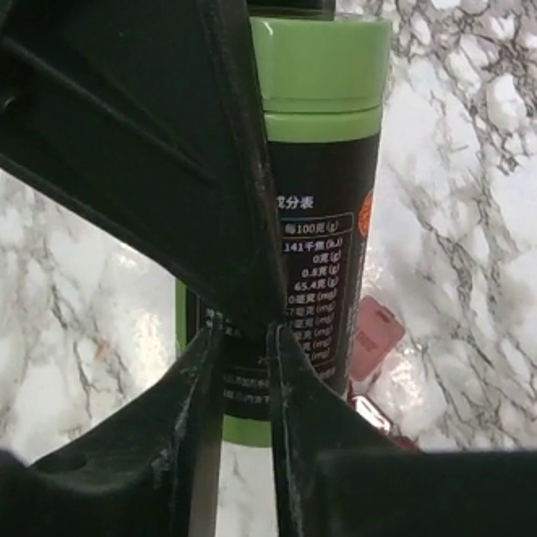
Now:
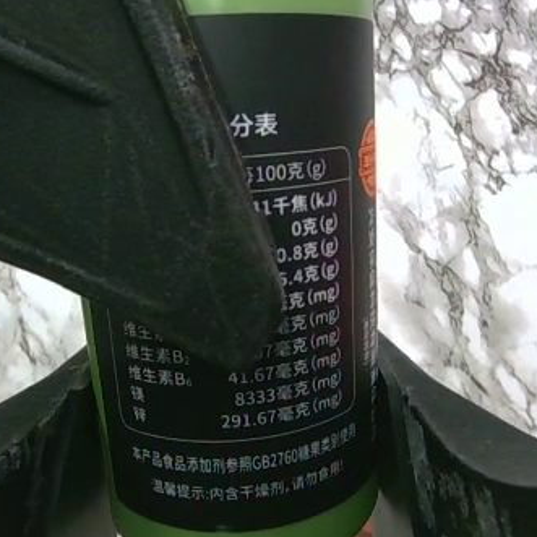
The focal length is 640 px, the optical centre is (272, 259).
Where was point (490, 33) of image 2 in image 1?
[509, 18]
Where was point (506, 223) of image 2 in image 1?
[517, 203]
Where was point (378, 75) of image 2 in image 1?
[397, 59]
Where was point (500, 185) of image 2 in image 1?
[512, 167]
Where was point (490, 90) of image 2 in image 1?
[506, 73]
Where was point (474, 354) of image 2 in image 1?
[481, 328]
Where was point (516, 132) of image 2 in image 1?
[530, 115]
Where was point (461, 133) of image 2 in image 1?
[476, 116]
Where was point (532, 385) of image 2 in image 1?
[536, 358]
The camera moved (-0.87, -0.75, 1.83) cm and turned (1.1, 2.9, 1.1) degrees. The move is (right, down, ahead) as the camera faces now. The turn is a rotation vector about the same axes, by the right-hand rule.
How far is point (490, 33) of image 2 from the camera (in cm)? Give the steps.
Same point in image 1: (509, 18)
Lens distortion: small
Corrected for the turn = (509, 18) rotated by (-1.1, -2.9, -1.1) degrees = (467, 32)
Parallax in x = 467 - 490 = -23 px
Pixels from centre = 467 - 272 = 195 px
Depth = (focal length * move right - pixels from centre * move ahead) / parallax = (640 * (-0.87) - 195 * 1.83) / (-23) = (-556.8 - 356.85) / (-23) = -913.65 / (-23) = 39.7 cm
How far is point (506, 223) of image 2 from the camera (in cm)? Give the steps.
Same point in image 1: (517, 203)
Lens distortion: small
Corrected for the turn = (517, 203) rotated by (-1.1, -2.9, -1.1) degrees = (479, 212)
Parallax in x = 479 - 506 = -27 px
Pixels from centre = 479 - 272 = 207 px
Depth = (focal length * move right - pixels from centre * move ahead) / parallax = (640 * (-0.87) - 207 * 1.83) / (-27) = (-556.8 - 378.81) / (-27) = -935.61 / (-27) = 34.7 cm
